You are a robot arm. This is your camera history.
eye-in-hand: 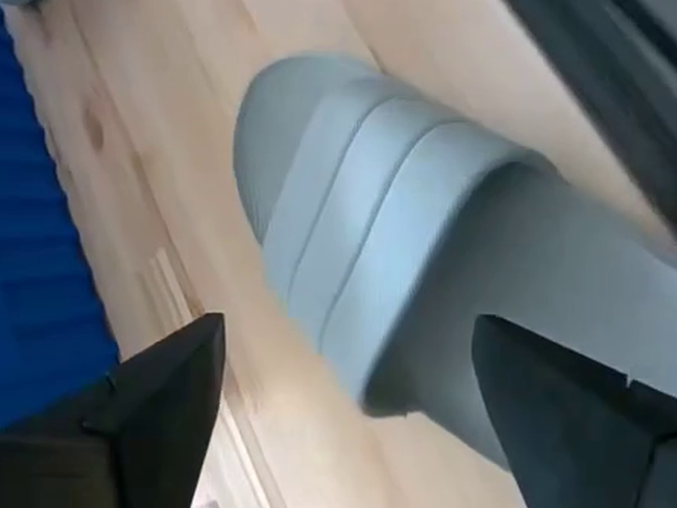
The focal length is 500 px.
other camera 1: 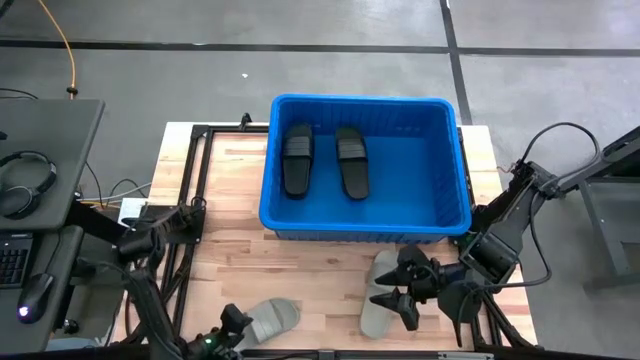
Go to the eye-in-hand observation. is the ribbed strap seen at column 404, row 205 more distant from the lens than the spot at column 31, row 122 No.
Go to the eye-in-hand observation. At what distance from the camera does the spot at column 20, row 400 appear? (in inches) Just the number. 10.7
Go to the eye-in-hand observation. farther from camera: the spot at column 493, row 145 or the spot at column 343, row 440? spot at column 343, row 440
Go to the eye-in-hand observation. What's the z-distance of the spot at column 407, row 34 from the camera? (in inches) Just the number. 8.1
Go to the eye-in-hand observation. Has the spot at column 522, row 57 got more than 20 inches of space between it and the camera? No.
